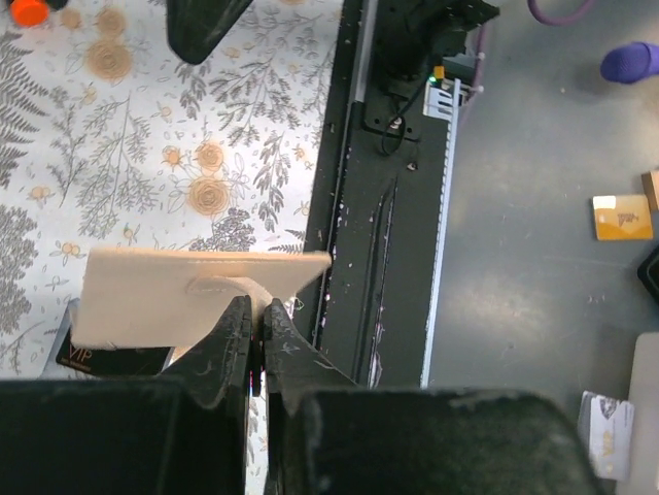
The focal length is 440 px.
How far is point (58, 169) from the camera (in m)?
0.43
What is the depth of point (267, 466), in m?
0.44
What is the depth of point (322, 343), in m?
0.46
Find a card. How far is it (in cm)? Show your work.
Location: (623, 224)
Endpoints: (622, 196), (623, 239)
Size in the image = √((623 - 622)² + (239 - 196)²) = 43 px
Real size ≈ 5.6 cm
Depth = focal length · real size / size in the image = 440 · 5.6 / 43 = 57.3 cm
